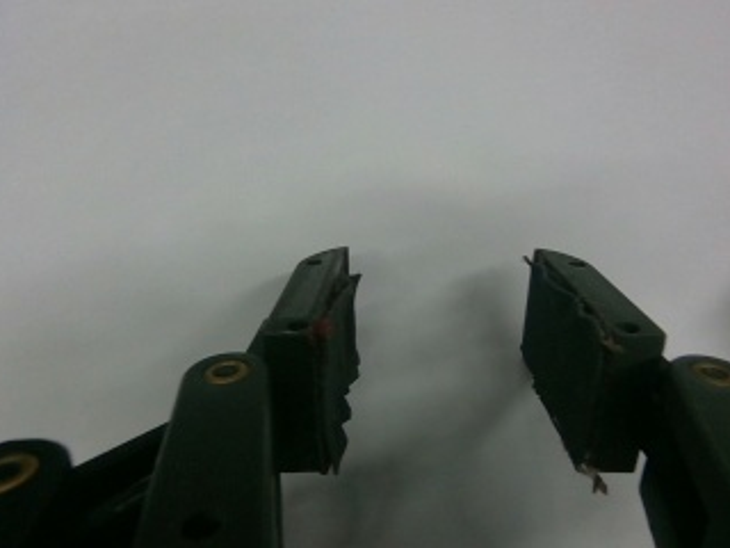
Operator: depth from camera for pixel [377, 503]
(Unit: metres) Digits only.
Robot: 0.104
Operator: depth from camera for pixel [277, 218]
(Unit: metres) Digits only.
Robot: 0.130
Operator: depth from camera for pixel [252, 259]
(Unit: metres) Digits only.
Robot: 0.126
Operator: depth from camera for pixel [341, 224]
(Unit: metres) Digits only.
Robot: 0.129
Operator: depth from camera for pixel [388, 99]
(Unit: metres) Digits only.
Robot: 0.146
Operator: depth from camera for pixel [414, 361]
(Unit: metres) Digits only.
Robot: 0.115
